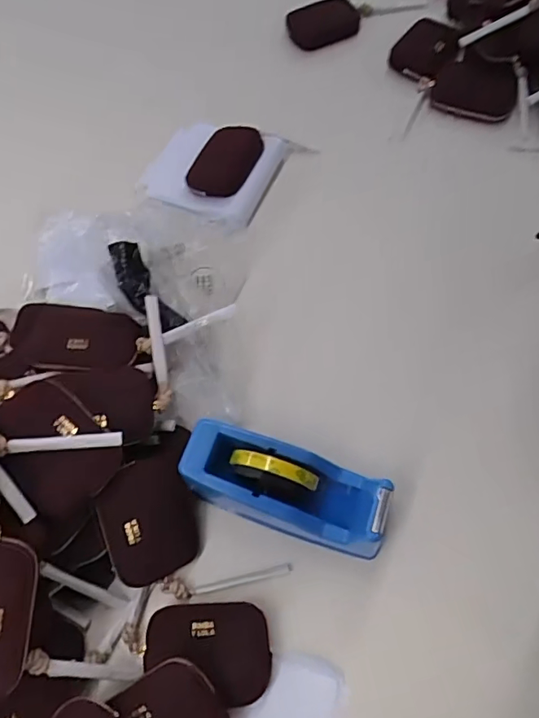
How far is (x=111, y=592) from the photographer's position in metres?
0.51

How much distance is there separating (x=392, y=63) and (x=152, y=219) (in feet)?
1.60

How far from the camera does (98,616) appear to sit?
19.81 inches

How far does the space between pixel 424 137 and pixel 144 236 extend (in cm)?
46.2

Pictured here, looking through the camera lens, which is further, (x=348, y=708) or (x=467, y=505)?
(x=467, y=505)

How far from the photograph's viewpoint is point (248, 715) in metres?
0.46

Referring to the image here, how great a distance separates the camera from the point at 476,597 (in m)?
0.50

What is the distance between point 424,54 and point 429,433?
59.6cm

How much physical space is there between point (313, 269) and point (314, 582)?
1.402 ft

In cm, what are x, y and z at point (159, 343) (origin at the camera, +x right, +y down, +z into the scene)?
(-11.7, -1.6, 54.5)

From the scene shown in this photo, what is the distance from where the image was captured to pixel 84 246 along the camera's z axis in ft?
2.07

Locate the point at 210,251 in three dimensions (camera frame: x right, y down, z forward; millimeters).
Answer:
(-74, -136, 646)

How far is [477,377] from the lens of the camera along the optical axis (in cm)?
66.6

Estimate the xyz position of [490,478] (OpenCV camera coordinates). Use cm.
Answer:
(24.2, 13.1, 56.1)

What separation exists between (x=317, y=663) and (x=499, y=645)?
0.570ft

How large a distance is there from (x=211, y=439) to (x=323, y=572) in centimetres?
17.8

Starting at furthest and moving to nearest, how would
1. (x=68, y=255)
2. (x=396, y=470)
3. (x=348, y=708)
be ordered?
(x=68, y=255) > (x=396, y=470) > (x=348, y=708)

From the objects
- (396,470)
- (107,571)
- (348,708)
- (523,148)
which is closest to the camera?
(348,708)

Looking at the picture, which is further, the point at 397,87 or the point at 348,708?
the point at 397,87

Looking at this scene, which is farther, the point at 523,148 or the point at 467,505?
the point at 523,148

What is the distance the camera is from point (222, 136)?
708mm

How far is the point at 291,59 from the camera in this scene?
816 mm

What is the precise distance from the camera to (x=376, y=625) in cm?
49.3
